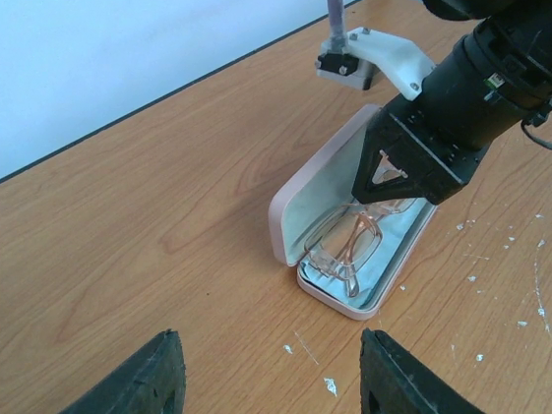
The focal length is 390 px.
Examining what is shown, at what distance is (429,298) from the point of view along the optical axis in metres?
0.306

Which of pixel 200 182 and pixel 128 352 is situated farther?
pixel 200 182

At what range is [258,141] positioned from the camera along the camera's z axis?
0.445 meters

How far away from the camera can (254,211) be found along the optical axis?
1.214 feet

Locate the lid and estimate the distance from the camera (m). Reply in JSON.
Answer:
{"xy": [327, 186], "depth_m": 0.305}

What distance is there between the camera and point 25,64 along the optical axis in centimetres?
39.5

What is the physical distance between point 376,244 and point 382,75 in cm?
14.1

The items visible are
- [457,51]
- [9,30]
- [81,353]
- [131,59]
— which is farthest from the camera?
[131,59]

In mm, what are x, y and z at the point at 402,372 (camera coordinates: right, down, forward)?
(23, 30, 70)

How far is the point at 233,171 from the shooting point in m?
0.410

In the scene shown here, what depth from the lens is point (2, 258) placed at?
0.332m

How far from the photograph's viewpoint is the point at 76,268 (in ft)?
1.064

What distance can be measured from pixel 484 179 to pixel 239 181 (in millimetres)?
253

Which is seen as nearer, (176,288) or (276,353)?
(276,353)

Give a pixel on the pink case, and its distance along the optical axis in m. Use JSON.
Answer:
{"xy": [287, 235], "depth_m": 0.280}

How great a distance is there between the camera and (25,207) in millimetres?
373

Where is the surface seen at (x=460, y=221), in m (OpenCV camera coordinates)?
(0.171, 0.014, 0.362)

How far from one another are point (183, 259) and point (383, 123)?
7.88 inches

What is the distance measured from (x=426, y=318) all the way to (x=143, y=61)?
0.446 m
